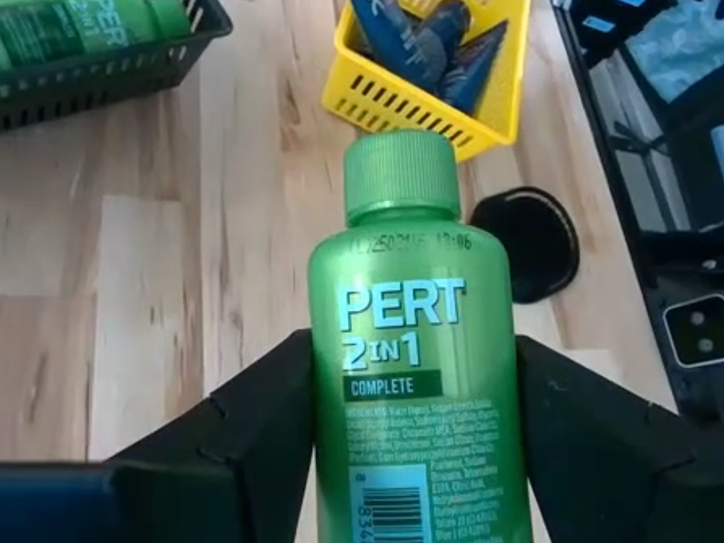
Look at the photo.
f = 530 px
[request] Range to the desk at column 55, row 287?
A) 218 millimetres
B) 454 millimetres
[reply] A
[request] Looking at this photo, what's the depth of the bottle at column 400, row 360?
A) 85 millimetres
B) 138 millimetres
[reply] A
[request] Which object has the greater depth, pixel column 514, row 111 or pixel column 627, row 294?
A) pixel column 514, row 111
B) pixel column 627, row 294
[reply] B
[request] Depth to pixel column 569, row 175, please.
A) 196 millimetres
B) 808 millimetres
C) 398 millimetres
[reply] C
